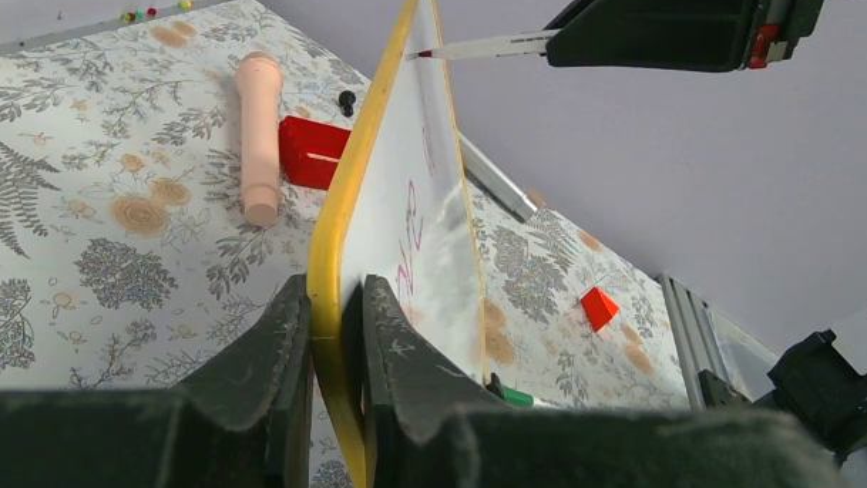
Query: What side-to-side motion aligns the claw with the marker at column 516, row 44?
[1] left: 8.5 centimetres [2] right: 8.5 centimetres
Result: [2] right: 8.5 centimetres
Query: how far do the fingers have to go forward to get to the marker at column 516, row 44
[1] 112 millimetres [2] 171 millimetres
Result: [2] 171 millimetres
